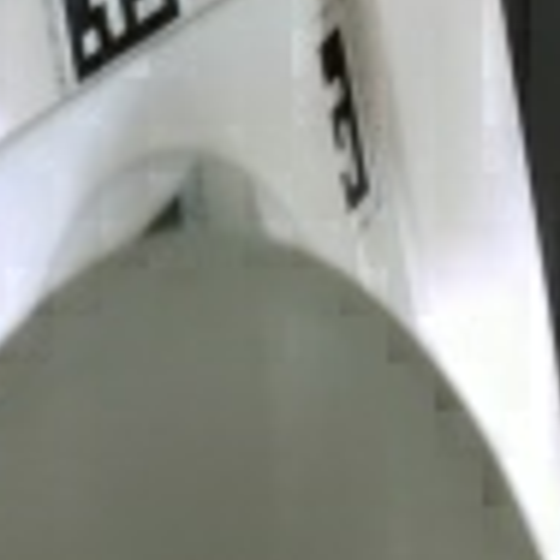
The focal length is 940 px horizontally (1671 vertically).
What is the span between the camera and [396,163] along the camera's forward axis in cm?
16.7

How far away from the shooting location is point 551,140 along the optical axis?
20.0 centimetres

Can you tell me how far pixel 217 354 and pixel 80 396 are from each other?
0.01m

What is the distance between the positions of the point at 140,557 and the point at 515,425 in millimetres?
117

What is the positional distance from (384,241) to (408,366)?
106 mm

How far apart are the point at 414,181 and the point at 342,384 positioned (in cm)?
9.3

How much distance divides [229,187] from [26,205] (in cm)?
2.7

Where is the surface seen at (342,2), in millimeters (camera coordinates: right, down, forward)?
(12, -29, 174)

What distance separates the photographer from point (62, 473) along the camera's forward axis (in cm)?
7.2

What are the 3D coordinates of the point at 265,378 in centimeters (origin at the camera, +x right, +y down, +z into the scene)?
(-0.1, 0.4, 7.4)

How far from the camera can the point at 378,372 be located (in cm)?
7.5

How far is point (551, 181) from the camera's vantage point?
0.20 metres

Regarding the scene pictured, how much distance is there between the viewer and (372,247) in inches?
7.14

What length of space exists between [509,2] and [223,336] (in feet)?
0.44

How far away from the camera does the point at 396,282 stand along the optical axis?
0.597ft

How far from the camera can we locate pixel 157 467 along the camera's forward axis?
0.07 meters

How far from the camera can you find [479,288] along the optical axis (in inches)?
6.66

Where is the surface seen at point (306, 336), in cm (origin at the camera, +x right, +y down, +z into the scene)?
(0.2, 0.3, 7.5)
